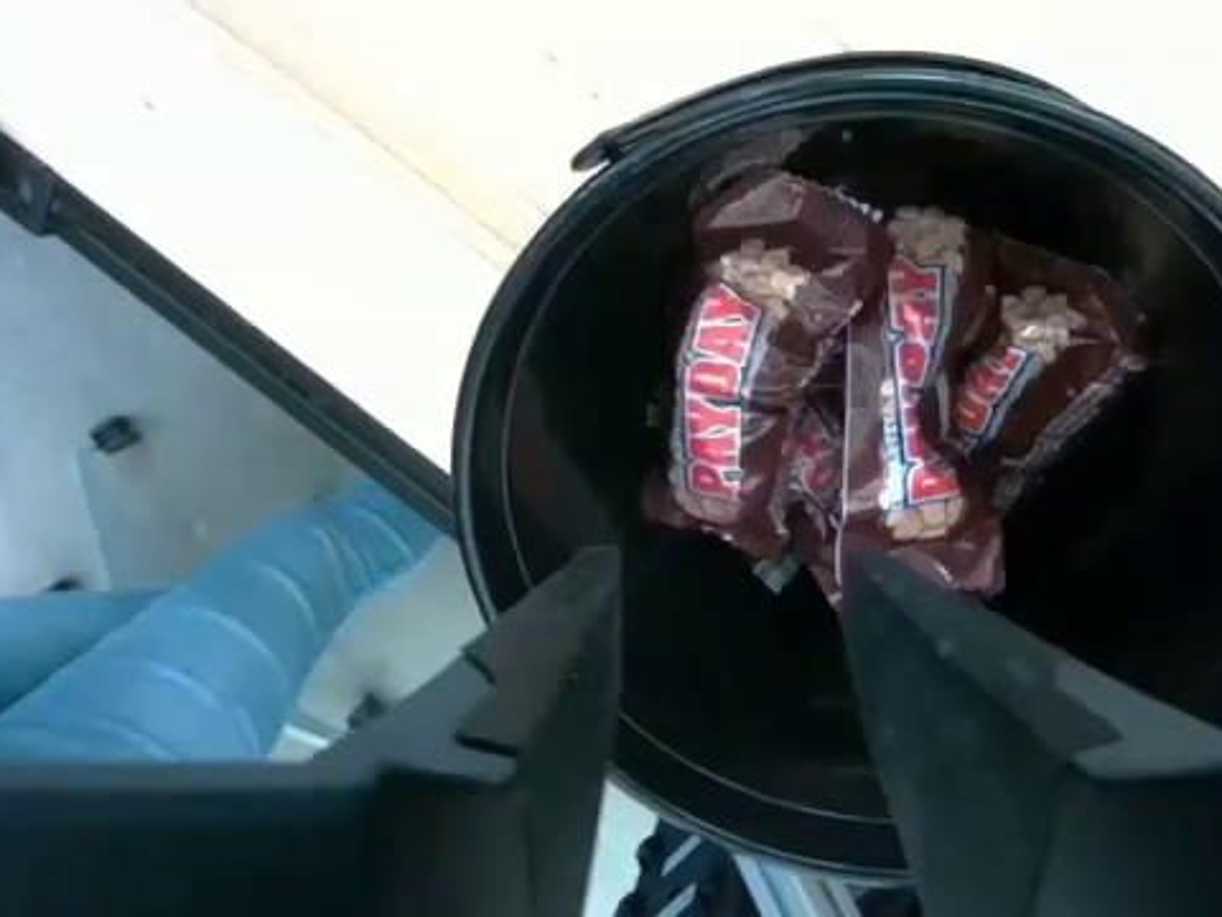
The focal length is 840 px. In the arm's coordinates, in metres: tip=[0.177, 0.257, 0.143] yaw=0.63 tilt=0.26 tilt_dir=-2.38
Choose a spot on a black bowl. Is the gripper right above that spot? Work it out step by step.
Black bowl: pixel (1190, 587)
Where the gripper would land: (826, 380)
Gap right in the picture: about 0.073 m
Gap up in the picture: about -0.024 m
Picture right, in the arm's axes = (cos(yaw), sin(yaw)) = (cos(0.63), sin(0.63)) = (0.808, 0.589)
Picture up, in the arm's axes = (-sin(yaw), cos(yaw)) = (-0.589, 0.808)
Move = gap right * picture right + gap up * picture up = 0.073 * (0.808, 0.589) + (-0.024) * (-0.589, 0.808) = (0.073, 0.024) m
Goal = tip + move = (0.177, 0.257) + (0.073, 0.024) = (0.250, 0.281) m
Length of the move = sqrt(0.073^2 + 0.024^2) = 0.077 m
Lined up (within 0.02 m)? 0.077 >= 0.02, so no
